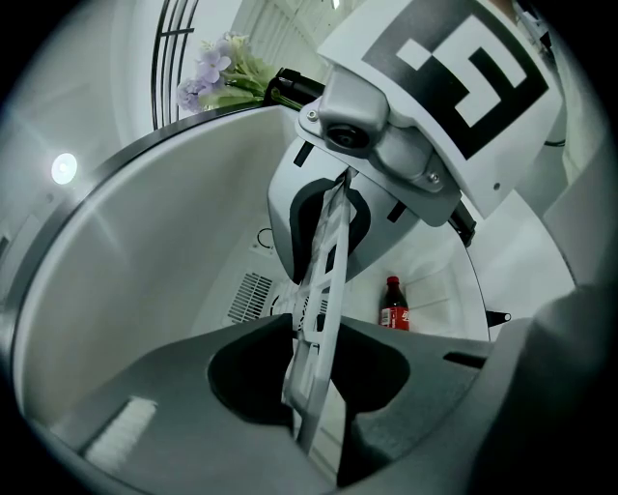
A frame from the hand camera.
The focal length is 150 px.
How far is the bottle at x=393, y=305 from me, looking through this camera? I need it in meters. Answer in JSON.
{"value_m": 0.277}
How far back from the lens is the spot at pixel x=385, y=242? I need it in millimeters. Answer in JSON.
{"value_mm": 101}
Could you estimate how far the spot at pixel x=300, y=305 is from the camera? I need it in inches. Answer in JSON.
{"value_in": 3.9}
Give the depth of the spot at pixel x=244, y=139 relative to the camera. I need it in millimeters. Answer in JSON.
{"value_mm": 115}
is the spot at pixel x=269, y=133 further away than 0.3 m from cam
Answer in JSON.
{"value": false}
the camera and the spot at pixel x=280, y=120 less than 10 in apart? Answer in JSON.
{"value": true}
